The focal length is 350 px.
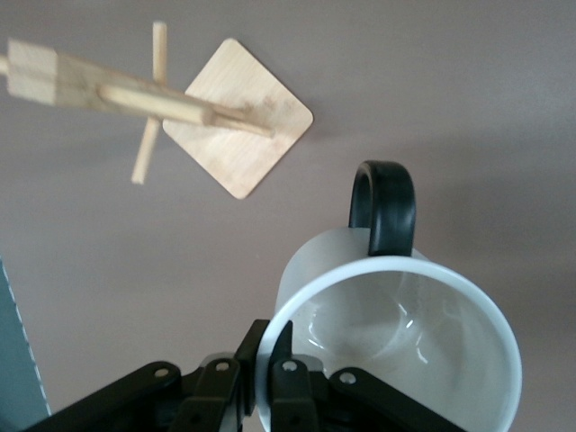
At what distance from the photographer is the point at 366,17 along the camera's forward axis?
1.451 ft

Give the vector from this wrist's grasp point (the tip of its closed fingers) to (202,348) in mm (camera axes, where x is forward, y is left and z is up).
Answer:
(413, 137, -152)

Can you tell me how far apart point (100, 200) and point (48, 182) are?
0.304ft

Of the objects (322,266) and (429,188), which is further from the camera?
(429,188)

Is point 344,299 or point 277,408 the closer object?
point 277,408

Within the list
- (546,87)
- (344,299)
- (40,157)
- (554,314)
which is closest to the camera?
(344,299)

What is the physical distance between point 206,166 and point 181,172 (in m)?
0.05

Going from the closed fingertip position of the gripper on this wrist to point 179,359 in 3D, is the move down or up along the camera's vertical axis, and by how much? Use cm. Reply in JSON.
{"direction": "down", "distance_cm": 17.4}

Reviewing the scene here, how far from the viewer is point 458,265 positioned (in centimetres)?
49.1

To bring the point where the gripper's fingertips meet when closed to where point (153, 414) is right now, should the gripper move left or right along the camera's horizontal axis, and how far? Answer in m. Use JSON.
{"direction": "left", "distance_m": 0.030}

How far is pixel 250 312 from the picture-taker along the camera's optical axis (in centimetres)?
55.1

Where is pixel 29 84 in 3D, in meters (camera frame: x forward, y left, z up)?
(0.166, 0.125, 0.065)

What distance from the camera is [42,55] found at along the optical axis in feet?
0.54

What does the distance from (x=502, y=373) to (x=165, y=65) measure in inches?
11.40

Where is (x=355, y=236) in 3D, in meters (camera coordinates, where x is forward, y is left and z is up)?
(0.153, -0.028, -0.007)

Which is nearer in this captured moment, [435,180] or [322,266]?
[322,266]

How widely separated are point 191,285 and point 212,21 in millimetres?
388

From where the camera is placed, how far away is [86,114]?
52.2cm

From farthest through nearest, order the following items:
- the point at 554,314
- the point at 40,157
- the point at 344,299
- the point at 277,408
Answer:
the point at 40,157
the point at 554,314
the point at 344,299
the point at 277,408

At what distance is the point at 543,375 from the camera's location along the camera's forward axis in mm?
507

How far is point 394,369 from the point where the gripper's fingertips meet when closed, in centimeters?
7.4

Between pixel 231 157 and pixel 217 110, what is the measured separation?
133 mm

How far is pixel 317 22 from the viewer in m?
0.45

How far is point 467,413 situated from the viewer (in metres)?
0.14

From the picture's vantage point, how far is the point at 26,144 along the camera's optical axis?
21.48 inches

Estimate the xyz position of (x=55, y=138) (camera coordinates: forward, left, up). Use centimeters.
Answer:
(53.7, 36.6, 12.7)

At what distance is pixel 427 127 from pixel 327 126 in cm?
13.3
